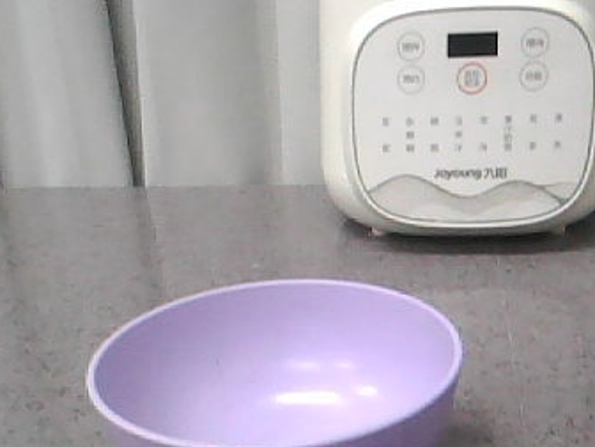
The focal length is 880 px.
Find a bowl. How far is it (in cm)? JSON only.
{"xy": [335, 369], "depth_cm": 36.4}
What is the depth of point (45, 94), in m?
0.767
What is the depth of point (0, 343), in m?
0.481
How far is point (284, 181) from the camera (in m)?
0.765
